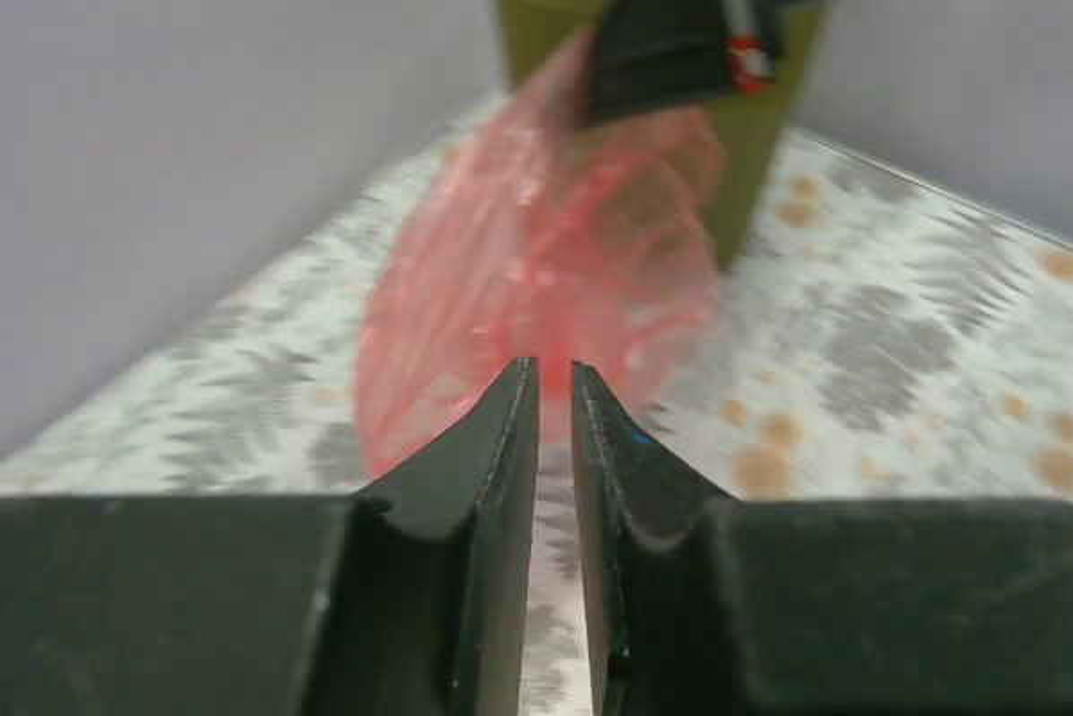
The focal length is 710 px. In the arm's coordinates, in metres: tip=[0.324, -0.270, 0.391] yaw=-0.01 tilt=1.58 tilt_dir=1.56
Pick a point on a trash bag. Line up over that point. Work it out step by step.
Trash bag: at (544, 203)
Going straight down, the gripper lands at: (574, 707)
Error right in the image ≈ -0.008 m
Error up in the image ≈ 0.143 m
Image right, in the arm's axes = (cos(yaw), sin(yaw)) = (cos(-0.01), sin(-0.01)) = (1.000, -0.010)
Image up, in the arm's axes = (-sin(yaw), cos(yaw)) = (0.010, 1.000)
Move = error right × image right + error up × image up = -0.008 × (1.000, -0.010) + 0.143 × (0.010, 1.000) = (-0.007, 0.143) m
Goal = tip + move = (0.324, -0.270) + (-0.007, 0.143) = (0.317, -0.127) m
Length of the move = √((-0.007)² + 0.143²) = 0.143 m
Already lined up (within 0.02 m)? 0.143 ≥ 0.02, so no
